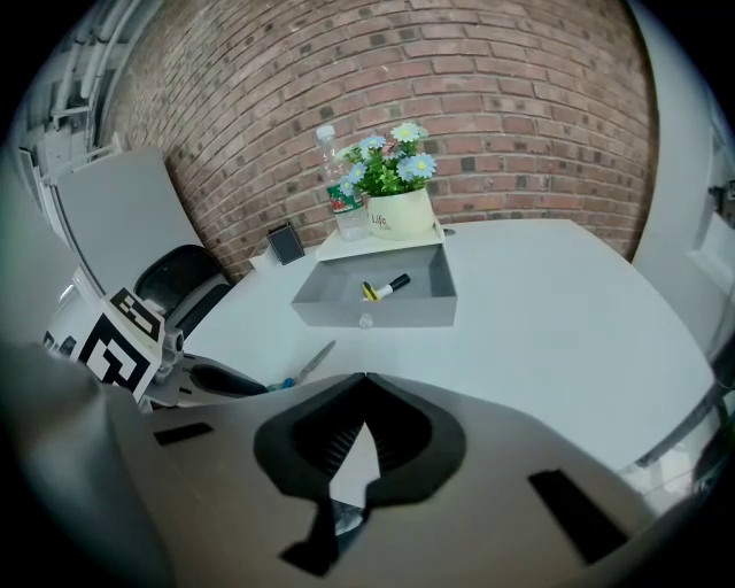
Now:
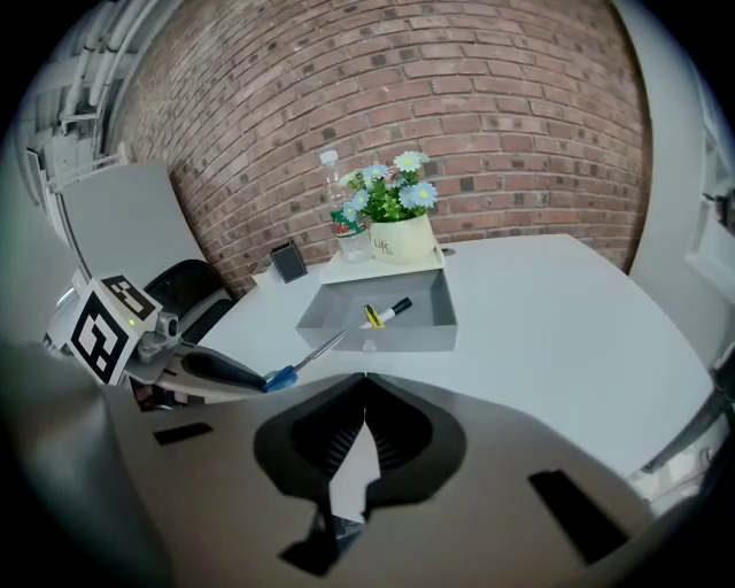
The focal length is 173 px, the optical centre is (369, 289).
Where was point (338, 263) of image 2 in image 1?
[335, 241]
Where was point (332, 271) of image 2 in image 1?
[329, 248]
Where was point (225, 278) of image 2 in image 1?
[223, 263]
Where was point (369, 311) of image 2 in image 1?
[366, 288]
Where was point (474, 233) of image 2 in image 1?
[475, 215]
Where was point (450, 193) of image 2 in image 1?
[451, 173]
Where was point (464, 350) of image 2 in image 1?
[463, 326]
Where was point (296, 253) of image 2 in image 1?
[294, 234]
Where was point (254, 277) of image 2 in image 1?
[251, 260]
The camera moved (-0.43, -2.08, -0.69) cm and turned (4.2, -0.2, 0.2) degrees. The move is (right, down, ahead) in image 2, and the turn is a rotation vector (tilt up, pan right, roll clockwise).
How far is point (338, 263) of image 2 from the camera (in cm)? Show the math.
In image 1: (335, 241)
Lens distortion: small
Without the rotation = (335, 241) rotated by (-4.2, 0.2, -0.2) degrees = (336, 255)
Shift in y = 255 - 263 = -8 px, too small to triangulate
Depth by eye ≈ 39.7 cm
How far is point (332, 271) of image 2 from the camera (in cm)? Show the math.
In image 1: (329, 248)
Lens distortion: small
Without the rotation = (329, 248) rotated by (-4.2, 0.2, -0.2) degrees = (330, 261)
Shift in y = 261 - 271 = -10 px
Pixels from centre = 261 - 289 = -28 px
Depth = (focal length × move down - pixels from centre × move ahead) / shift = (173 × (-2.08) - (-28) × (-0.69)) / (-10) = (-359.84 - 19.32) / (-10) = -379.16 / (-10) = 37.9 cm
